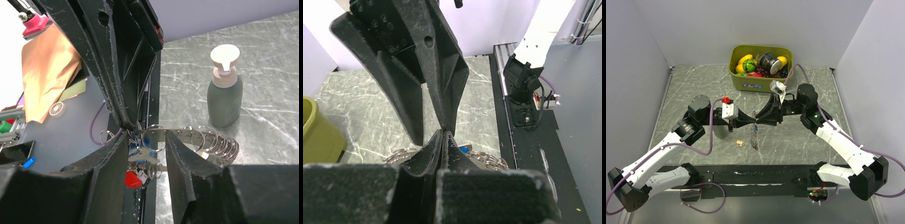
What's the forward offset of the soap dispenser at (224,93) from the fingertips along the tool axis in cm? Answer in a sentence.
Moving straight along its axis, the tool tip reaches the level of the soap dispenser at (224,93) after 18 cm.
Compute the lateral displacement of the soap dispenser at (224,93) from the center of the fingertips. Report lengths in cm. Answer in a sentence.
In the left-right direction, the soap dispenser at (224,93) is displaced from the claw by 15 cm to the right.
